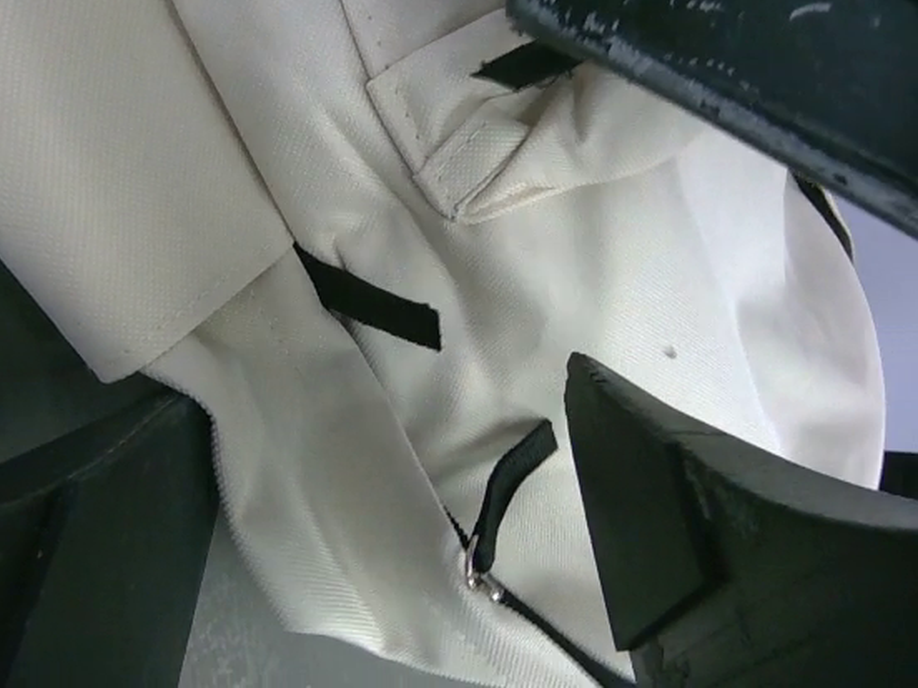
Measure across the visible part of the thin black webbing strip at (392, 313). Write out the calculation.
True span: about 3.2 cm
Endpoints: (309, 276), (439, 335)
Span in the image = sqrt((439 - 309)^2 + (335 - 276)^2) = 143 px
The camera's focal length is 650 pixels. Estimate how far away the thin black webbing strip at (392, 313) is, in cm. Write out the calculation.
Depth = focal length * true span / span in the image = 650 * 3.2 / 143 = 14.5 cm
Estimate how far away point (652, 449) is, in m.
0.10
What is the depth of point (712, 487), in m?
0.08
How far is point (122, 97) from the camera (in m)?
0.12
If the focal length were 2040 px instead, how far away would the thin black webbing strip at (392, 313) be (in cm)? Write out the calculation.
Depth = focal length * true span / span in the image = 2040 * 3.2 / 143 = 45.7 cm
